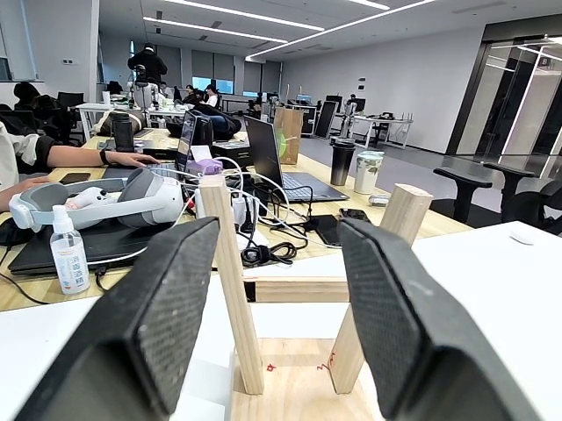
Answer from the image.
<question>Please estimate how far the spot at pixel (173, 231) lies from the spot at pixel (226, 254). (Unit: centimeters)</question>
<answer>13.4cm</answer>
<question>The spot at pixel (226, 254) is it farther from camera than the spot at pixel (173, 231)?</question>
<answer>yes</answer>
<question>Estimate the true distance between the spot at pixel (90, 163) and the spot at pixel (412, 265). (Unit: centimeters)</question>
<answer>126.1cm</answer>
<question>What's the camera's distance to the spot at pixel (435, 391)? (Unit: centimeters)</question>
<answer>4.8cm</answer>
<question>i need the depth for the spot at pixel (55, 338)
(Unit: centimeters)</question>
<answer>32.7cm</answer>
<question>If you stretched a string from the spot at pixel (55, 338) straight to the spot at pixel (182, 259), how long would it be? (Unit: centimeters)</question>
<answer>38.3cm</answer>
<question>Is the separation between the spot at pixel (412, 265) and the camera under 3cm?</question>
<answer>no</answer>
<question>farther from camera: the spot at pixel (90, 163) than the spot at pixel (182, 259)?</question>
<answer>yes</answer>
